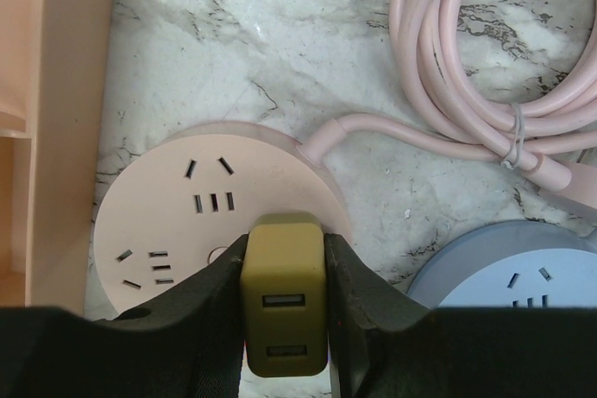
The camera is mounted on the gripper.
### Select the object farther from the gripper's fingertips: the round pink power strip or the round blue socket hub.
round blue socket hub

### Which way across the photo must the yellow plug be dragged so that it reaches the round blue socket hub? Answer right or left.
right

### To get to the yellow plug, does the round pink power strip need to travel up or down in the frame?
down

